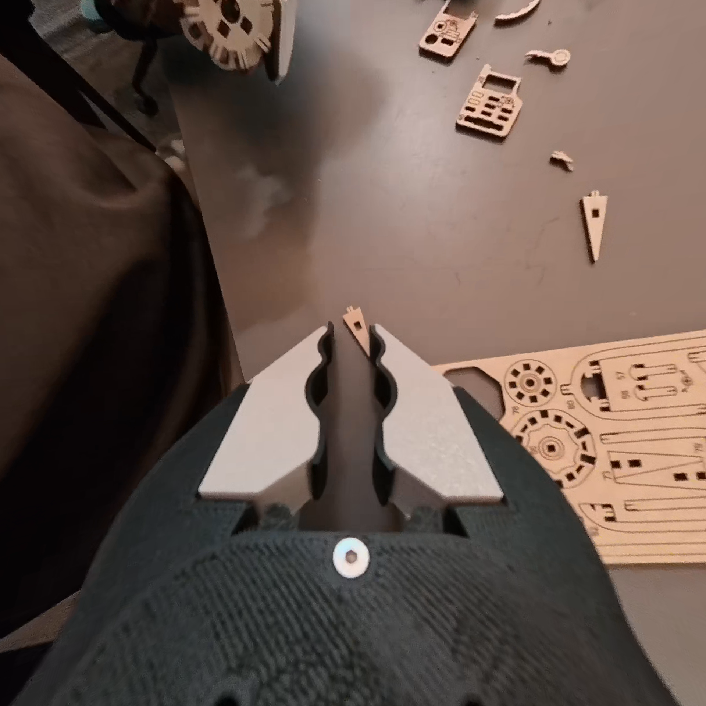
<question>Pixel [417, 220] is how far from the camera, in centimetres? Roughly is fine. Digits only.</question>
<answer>16</answer>
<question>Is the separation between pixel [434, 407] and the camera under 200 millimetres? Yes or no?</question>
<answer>yes</answer>
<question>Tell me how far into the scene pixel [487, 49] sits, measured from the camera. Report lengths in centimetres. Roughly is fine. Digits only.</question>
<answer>17</answer>
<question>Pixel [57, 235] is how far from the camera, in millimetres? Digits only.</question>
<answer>154</answer>
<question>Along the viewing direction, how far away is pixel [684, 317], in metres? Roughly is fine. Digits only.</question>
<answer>0.13</answer>
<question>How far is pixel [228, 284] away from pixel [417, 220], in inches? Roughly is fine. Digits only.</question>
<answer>4</answer>
